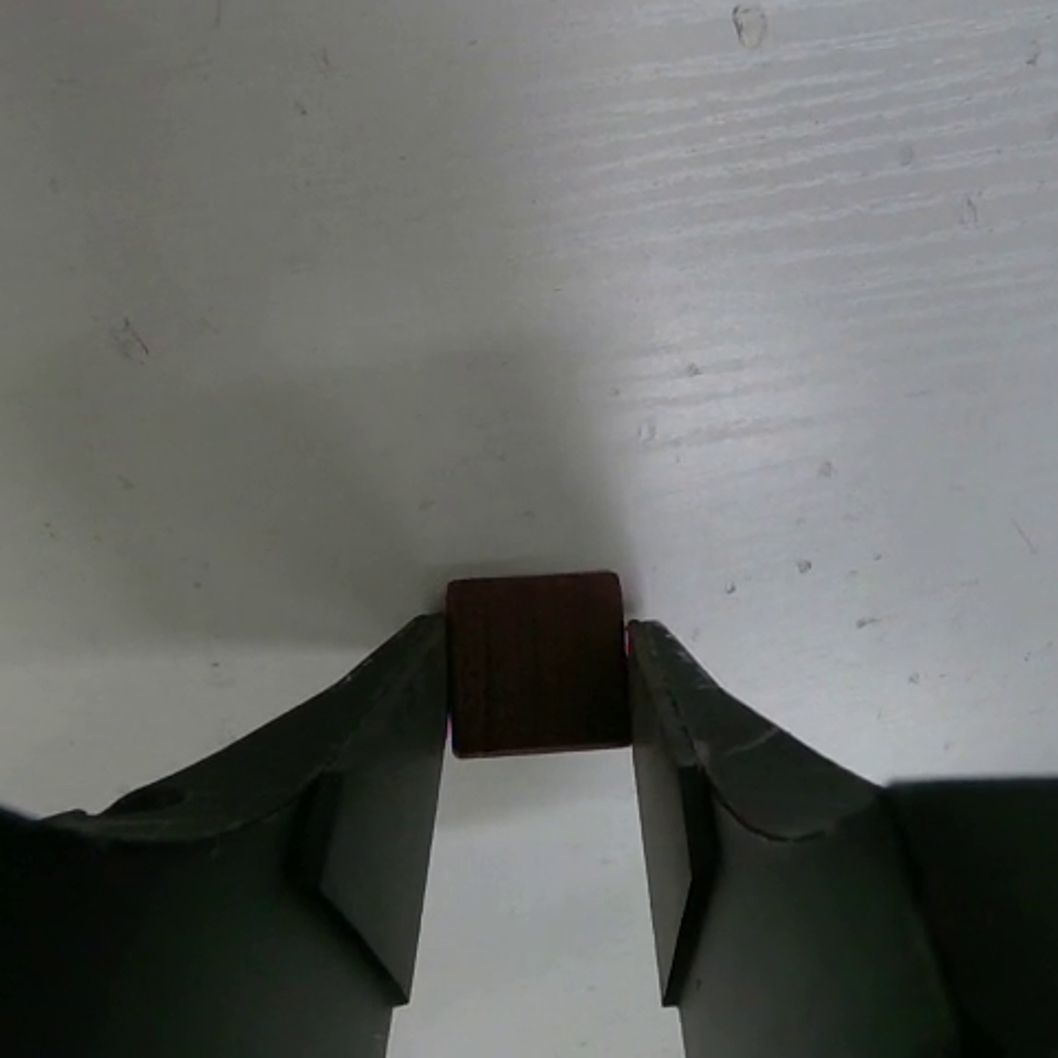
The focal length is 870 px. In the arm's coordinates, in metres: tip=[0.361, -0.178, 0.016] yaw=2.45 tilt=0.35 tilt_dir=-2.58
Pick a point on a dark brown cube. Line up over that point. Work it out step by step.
Dark brown cube: at (534, 640)
Where the gripper would land: (534, 635)
Error right in the picture ~ 0.000 m
Error up in the picture ~ 0.001 m
Picture right, in the arm's axes = (cos(yaw), sin(yaw)) = (cos(2.45), sin(2.45)) = (-0.770, 0.638)
Picture up, in the arm's axes = (-sin(yaw), cos(yaw)) = (-0.638, -0.770)
Move = error right * picture right + error up * picture up = 0.000 * (-0.770, 0.638) + 0.001 * (-0.638, -0.770) = (-0.001, -0.001) m
Target = tip + move = (0.361, -0.178) + (-0.001, -0.001) = (0.360, -0.179) m
Distance to move = sqrt((-0.001)**2 + (-0.001)**2) = 0.001 m
Lined up to begin with (within 0.02 m)? 0.001 < 0.02, so yes
